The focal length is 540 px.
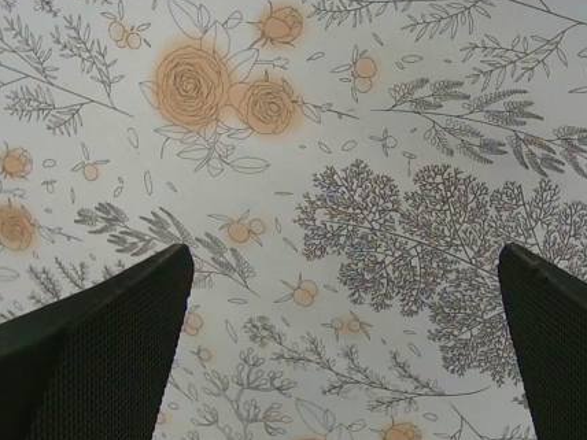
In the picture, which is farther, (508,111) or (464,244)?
(464,244)

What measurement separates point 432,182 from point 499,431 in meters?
0.135

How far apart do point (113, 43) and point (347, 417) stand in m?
0.233

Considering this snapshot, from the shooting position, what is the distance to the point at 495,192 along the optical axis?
243 millimetres

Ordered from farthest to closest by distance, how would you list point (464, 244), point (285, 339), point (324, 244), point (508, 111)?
point (285, 339)
point (324, 244)
point (464, 244)
point (508, 111)

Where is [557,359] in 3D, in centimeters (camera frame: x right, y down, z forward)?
(5.3, 2.8, 10.4)

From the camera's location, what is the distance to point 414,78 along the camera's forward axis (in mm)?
241

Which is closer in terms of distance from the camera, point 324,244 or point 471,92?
point 471,92

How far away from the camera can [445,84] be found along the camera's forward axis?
0.778 feet

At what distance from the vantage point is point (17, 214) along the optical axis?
32.5 centimetres

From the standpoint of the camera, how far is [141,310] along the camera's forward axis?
11.8 cm

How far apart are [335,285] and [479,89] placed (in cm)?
12.0

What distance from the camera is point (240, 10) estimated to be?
256mm

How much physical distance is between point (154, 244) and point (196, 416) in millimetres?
104

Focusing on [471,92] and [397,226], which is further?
[397,226]

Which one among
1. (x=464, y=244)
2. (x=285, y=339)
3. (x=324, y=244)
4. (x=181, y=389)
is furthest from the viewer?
(x=181, y=389)

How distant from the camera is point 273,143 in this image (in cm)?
26.9

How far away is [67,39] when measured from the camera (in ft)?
0.940

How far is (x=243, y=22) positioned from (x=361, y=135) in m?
0.078

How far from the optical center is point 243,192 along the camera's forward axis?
0.920 ft

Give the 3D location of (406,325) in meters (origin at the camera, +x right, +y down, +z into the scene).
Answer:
(0.058, 0.053, 0.273)

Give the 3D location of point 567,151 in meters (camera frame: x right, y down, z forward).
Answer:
(0.123, -0.031, 0.229)
